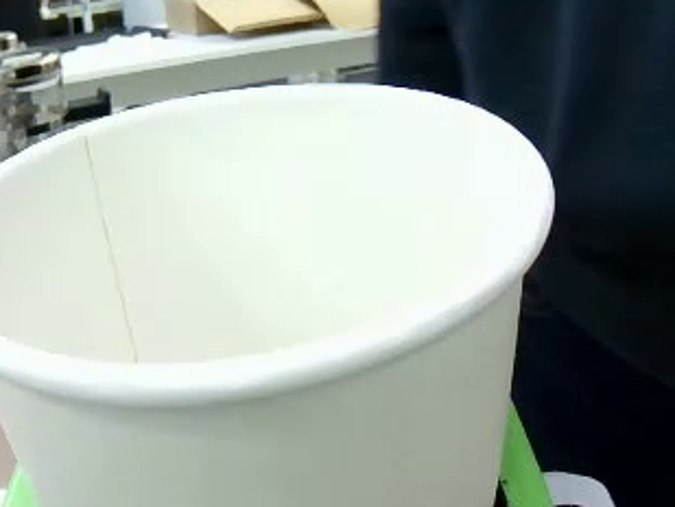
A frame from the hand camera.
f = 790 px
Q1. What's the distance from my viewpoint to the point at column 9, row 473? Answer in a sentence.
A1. Relative to the camera, the point at column 9, row 473 sits at a depth of 0.357 meters.

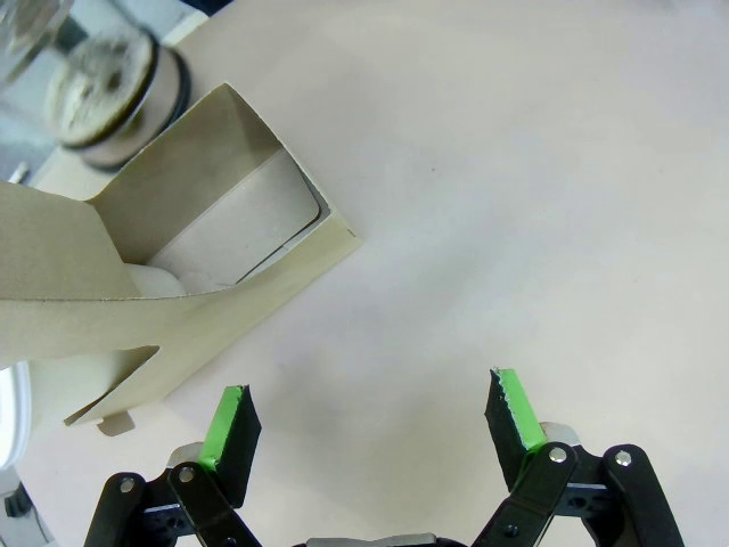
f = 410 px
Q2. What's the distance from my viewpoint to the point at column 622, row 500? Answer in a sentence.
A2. Relative to the camera, the point at column 622, row 500 sits at a depth of 0.071 meters.

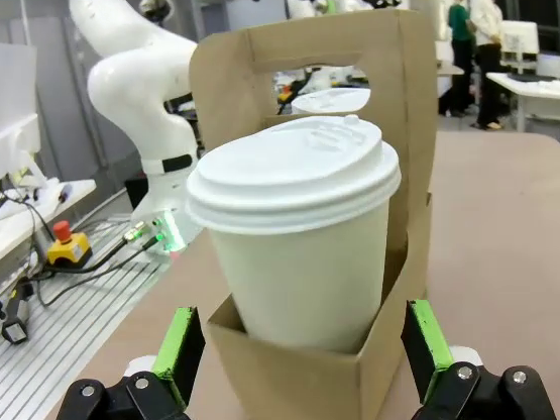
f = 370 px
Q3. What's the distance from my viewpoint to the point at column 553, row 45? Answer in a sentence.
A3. Relative to the camera, the point at column 553, row 45 sits at a depth of 4.364 meters.

